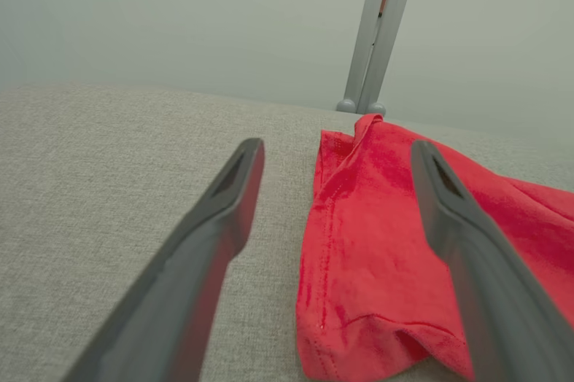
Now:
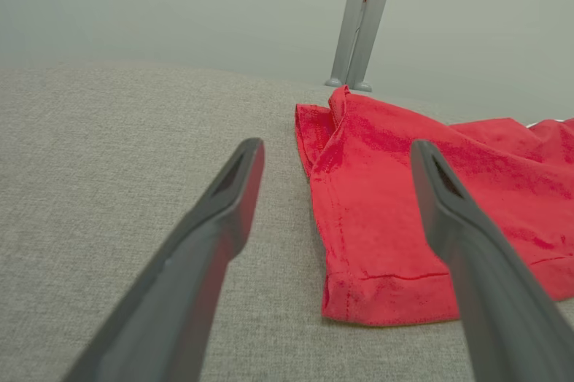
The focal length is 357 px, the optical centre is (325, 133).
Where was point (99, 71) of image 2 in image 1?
[107, 101]
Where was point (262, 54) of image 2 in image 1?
[273, 75]
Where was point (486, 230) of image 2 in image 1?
on the gripper
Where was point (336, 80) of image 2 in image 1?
[349, 101]
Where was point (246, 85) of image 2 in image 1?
[260, 115]
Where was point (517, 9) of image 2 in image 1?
[536, 28]
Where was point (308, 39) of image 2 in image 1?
[320, 60]
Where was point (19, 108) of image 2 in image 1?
[21, 146]
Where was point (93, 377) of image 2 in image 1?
on the gripper
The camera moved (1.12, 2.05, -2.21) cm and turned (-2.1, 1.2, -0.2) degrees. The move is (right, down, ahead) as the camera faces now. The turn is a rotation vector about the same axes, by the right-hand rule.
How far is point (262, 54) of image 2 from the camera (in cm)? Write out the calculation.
Same point in image 1: (273, 75)
Lens distortion: small
With the camera's turn undone = (273, 75) rotated by (2.1, -1.2, 0.2) degrees = (265, 61)
Disparity in y = 61 − 54 = 7 px, too small to triangulate
Depth by eye ≈ 72.4 cm
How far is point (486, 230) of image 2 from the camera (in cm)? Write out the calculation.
Same point in image 1: it moves with the camera, so can't triangulate
Depth by eye ≈ 7.4 cm
